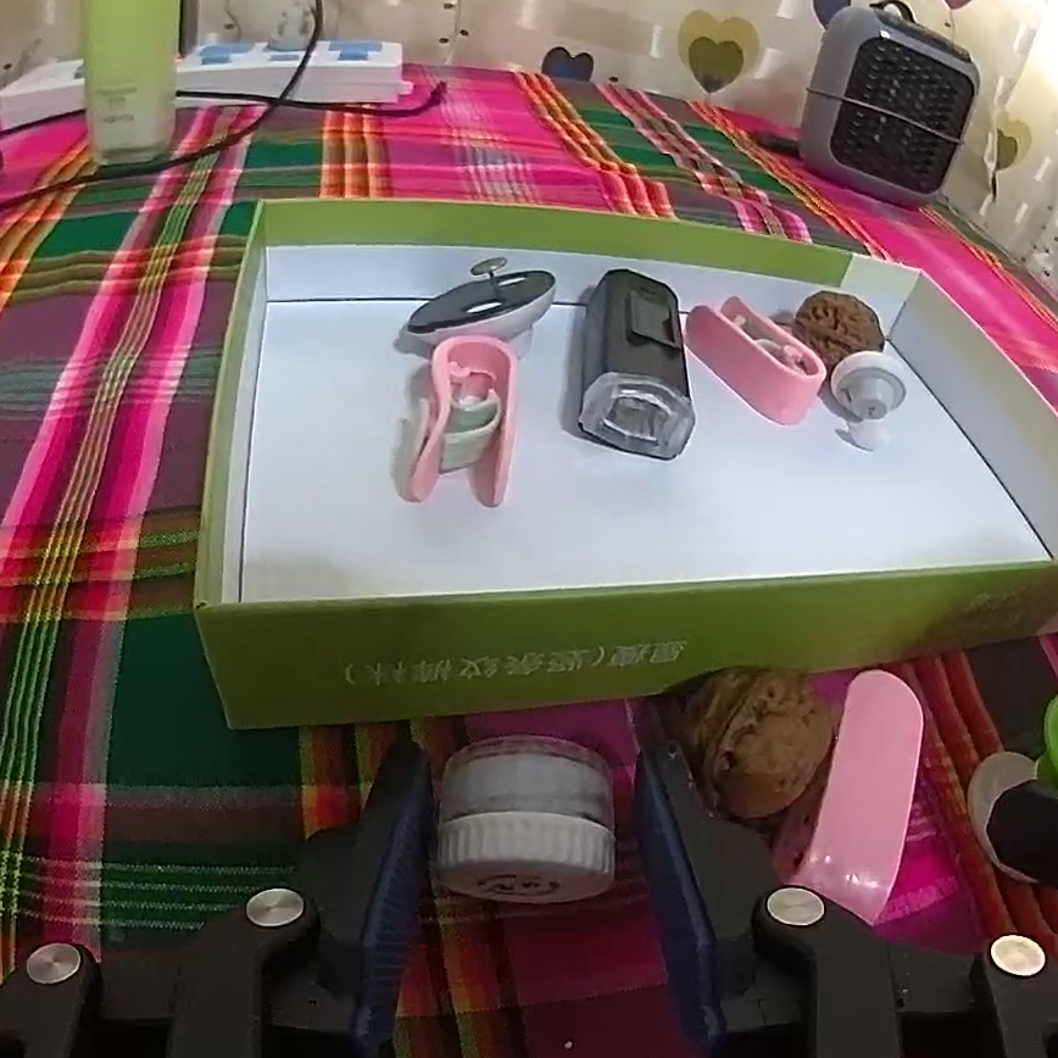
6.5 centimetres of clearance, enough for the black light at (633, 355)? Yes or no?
yes
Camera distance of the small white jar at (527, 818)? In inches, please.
3.9 inches or so.
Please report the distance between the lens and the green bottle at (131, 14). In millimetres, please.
It's 225 millimetres away.
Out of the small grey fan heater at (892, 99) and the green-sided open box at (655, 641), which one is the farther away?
The small grey fan heater lies farther out.
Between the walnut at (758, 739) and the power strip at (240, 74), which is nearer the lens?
The walnut is nearer the lens.
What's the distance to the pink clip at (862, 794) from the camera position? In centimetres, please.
That's 11.5 centimetres.
